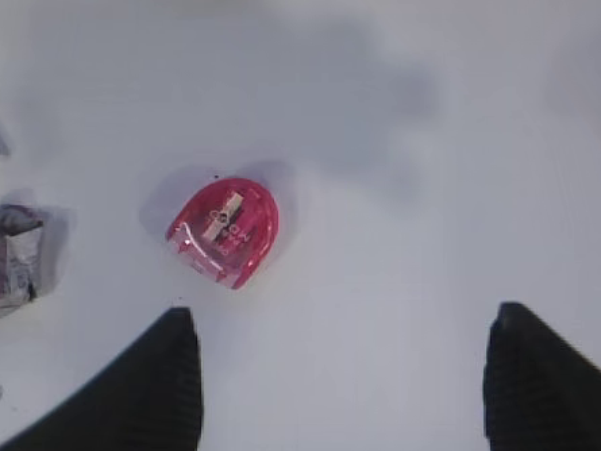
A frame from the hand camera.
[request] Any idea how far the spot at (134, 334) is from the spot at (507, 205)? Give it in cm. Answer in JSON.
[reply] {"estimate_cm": 16.1}
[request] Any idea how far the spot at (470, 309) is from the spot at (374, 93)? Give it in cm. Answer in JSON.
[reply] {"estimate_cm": 9.8}
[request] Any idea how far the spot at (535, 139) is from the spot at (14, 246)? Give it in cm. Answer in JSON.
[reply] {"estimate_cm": 20.8}
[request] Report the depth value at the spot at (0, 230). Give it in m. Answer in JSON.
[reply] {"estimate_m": 0.261}
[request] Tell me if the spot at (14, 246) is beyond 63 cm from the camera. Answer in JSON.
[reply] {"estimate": false}
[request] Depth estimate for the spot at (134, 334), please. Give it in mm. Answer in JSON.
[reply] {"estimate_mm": 278}
